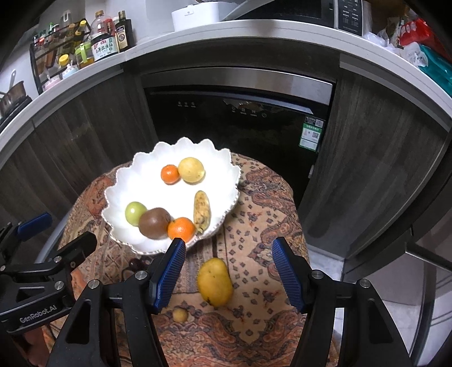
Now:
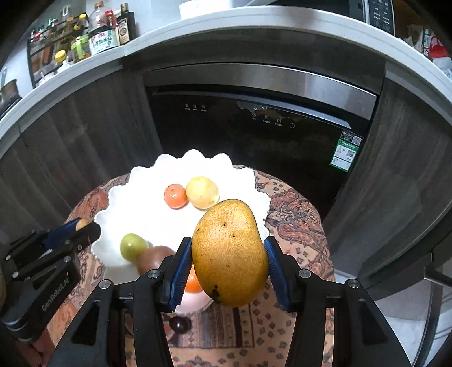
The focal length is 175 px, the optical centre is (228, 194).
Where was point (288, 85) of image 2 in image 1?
[258, 82]
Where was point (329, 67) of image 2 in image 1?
[290, 65]
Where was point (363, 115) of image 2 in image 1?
[322, 101]
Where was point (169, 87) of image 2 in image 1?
[164, 87]
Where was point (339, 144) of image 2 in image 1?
[304, 128]
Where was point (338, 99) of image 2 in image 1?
[300, 90]
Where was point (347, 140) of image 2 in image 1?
[310, 123]
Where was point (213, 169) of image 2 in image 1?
[199, 151]
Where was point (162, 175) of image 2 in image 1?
[159, 158]
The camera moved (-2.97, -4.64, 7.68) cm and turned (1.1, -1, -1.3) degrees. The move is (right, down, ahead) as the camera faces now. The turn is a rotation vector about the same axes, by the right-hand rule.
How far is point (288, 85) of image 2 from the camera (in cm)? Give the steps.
Match in image 1: (258, 82)
Lens distortion: too large to triangulate
Estimated depth ≈ 25.8 cm
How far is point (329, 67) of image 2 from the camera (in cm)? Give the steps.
Match in image 1: (290, 65)
Lens distortion: too large to triangulate
Estimated depth ≈ 19.4 cm
